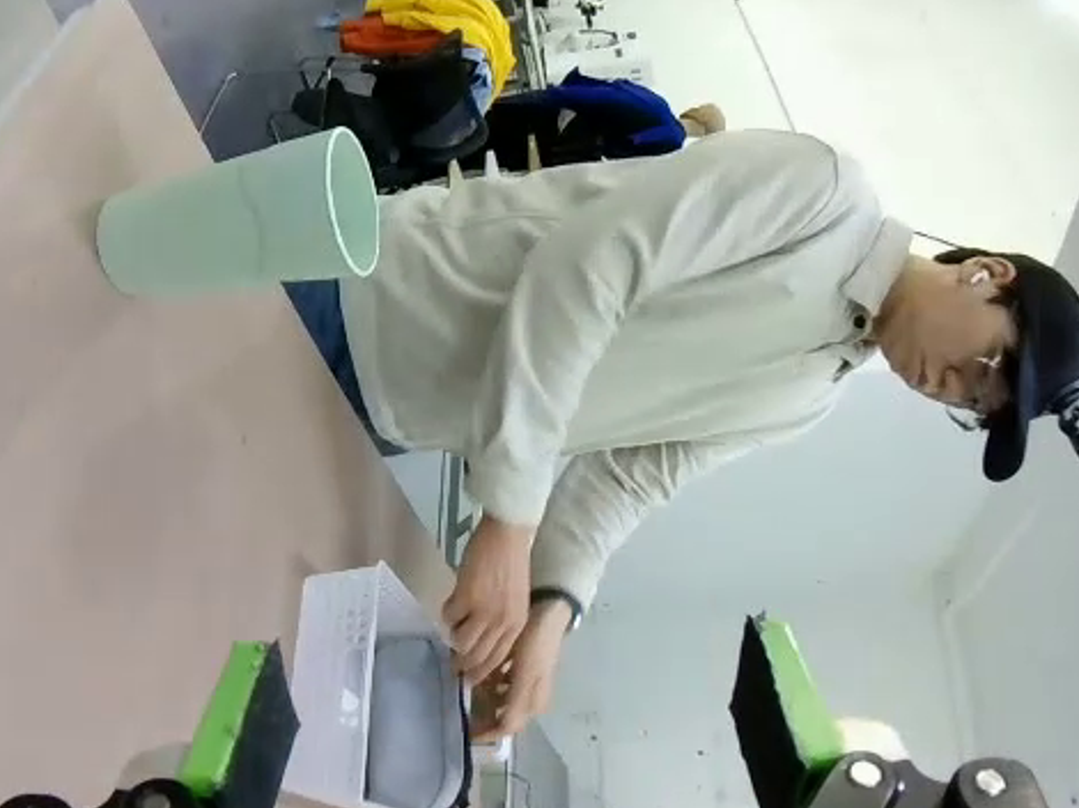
Width-wise, the cup comes in at 7.4 cm.
The distance between the lens and the cup is 44.1 cm.
Along its longest axis, the cup measures 17.4 cm.
